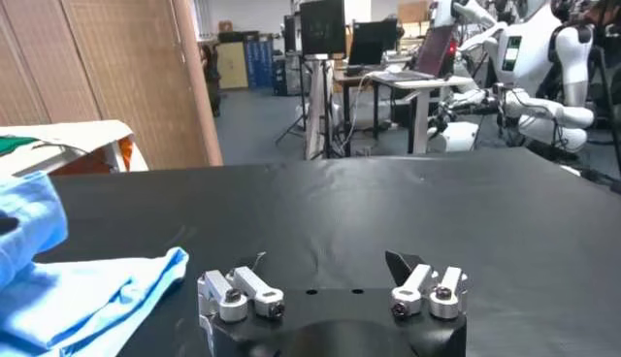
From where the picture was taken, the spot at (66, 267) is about 0.36 m away.
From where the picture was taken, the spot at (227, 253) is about 0.39 m away.
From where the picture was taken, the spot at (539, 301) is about 0.29 m away.
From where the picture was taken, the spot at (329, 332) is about 0.13 m away.
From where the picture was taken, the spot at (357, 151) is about 3.03 m away.
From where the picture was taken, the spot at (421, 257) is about 0.36 m away.
